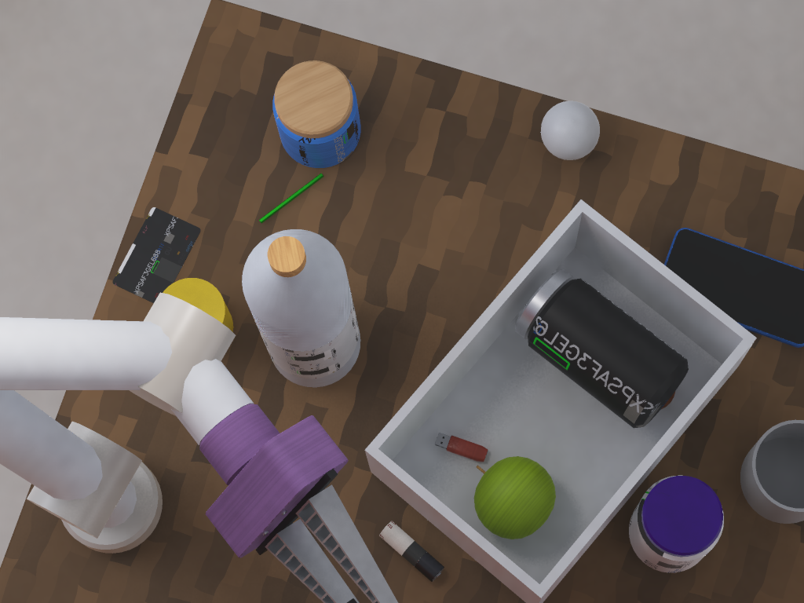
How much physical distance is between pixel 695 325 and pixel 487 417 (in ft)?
0.696

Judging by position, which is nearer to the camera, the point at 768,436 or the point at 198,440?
the point at 198,440

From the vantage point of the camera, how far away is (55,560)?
180.8 centimetres

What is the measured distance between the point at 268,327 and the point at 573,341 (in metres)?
0.283

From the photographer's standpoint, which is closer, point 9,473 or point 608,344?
point 608,344

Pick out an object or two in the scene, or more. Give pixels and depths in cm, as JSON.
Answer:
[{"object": "battery", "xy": [411, 551], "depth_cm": 178.2}]

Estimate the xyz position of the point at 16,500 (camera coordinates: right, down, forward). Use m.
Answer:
(-0.513, 0.265, 2.581)

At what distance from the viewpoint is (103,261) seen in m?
2.659

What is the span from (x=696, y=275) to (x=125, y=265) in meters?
0.548

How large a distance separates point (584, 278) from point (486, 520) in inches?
10.36

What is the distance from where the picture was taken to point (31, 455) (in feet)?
5.052

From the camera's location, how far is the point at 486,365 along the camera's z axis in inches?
72.37

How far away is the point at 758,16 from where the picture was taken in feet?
8.922

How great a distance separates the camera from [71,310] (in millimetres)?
2644

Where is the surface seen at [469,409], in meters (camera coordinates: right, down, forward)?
(0.064, 0.102, 1.828)

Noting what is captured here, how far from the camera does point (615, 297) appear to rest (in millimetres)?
1851

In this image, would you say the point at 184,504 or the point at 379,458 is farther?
the point at 184,504

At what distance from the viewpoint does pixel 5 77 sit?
8.958ft
